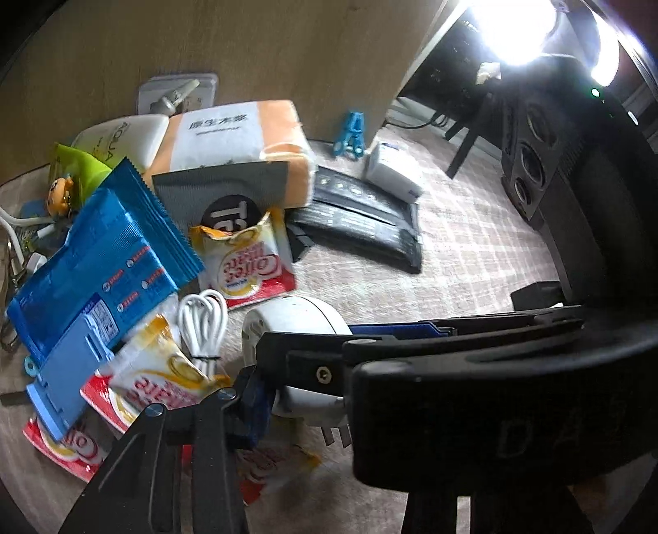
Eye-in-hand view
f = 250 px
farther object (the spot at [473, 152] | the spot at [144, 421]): the spot at [473, 152]
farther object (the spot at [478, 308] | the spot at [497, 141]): the spot at [497, 141]
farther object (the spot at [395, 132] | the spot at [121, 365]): the spot at [395, 132]
